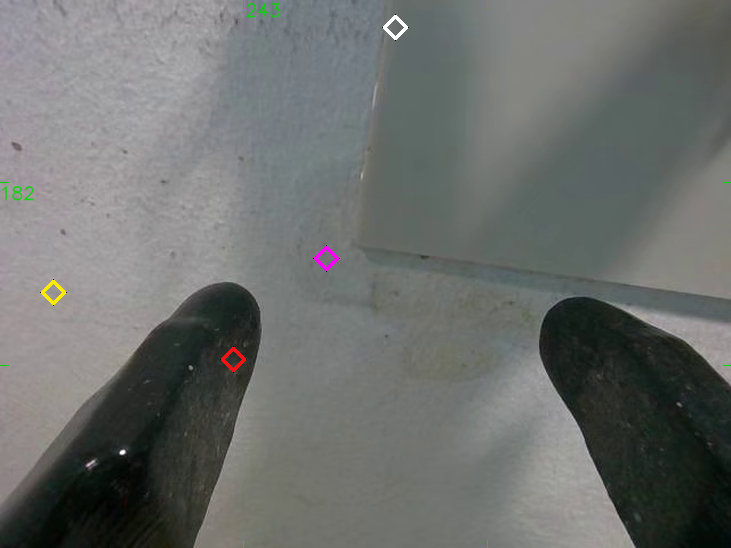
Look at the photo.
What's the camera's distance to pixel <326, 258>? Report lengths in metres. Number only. 0.164
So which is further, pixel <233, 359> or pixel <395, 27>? pixel <395, 27>
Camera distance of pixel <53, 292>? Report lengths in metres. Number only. 0.179
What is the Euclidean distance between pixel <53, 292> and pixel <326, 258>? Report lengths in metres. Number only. 0.112
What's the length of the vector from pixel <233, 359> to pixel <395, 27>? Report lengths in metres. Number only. 0.101
